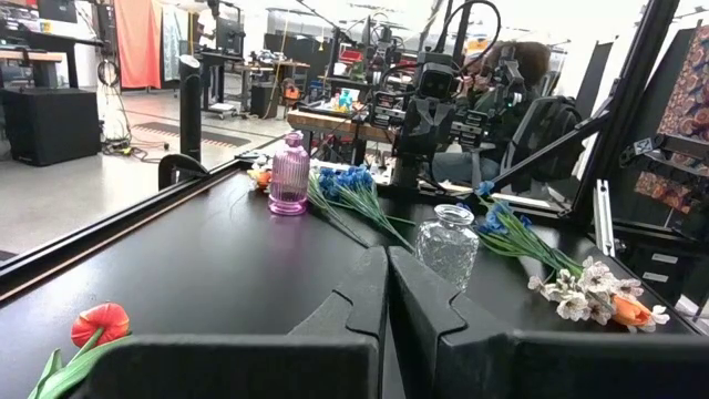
Operator: how much further does the gripper need to advance to be level with the green leaf near (x=52, y=366)
Robot: roughly 10.2 cm
Operator: vertical gripper-frame offset to the green leaf near (x=52, y=366)?
Robot: down 14.2 cm
Operator: Is the green leaf near (x=52, y=366) left or right of the gripper, and by how much?
Robot: left 22.8 cm
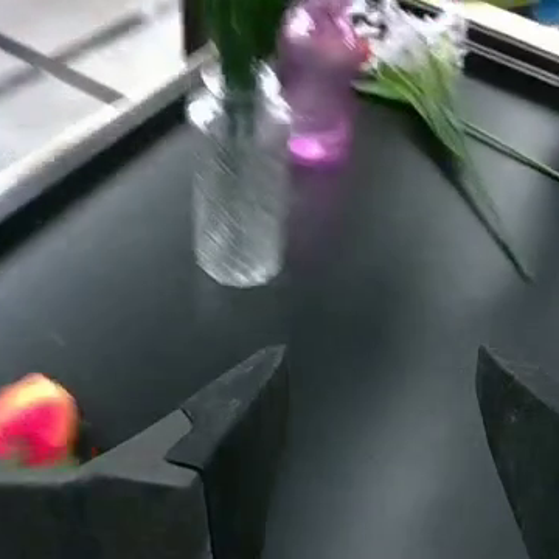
Operator: how much further does the gripper need to advance to be level with the bottle near (x=320, y=52)
Robot: roughly 28.5 cm
Operator: vertical gripper-frame offset to the bottle near (x=320, y=52)?
Robot: up 8.8 cm
Operator: Is the bottle near (x=320, y=52) left or right of the gripper, and by how much?
Robot: left 2.7 cm
